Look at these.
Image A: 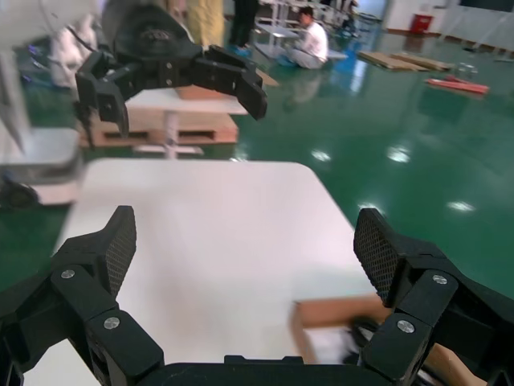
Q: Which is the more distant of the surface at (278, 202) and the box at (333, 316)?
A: The surface at (278, 202)
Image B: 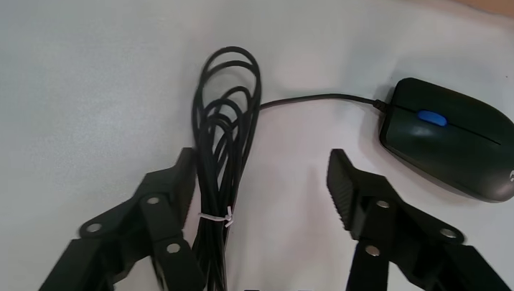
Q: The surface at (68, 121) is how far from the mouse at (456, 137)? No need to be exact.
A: ~228 millimeters
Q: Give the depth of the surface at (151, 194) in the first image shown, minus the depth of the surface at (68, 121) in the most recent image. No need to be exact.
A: 628 millimeters
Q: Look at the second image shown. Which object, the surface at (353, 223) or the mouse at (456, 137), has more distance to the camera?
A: The mouse at (456, 137)
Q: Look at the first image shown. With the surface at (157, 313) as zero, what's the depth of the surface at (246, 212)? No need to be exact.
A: ~237 millimeters
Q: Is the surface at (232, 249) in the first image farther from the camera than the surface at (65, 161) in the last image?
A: Yes
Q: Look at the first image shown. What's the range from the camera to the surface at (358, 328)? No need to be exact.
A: ~538 millimeters
